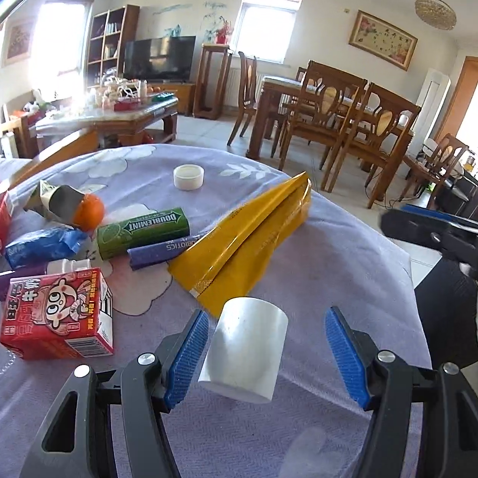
In terms of actual size, which is smaller: the yellow foil bag at (249,239) or the white lid?
(a) the yellow foil bag
(b) the white lid
b
On screen, must the white plastic cup move down or up to reach the green Doublemint pack?
(a) down
(b) up
b
depth relative to the camera, the white lid vs the white plastic cup: farther or closer?
(a) closer
(b) farther
b
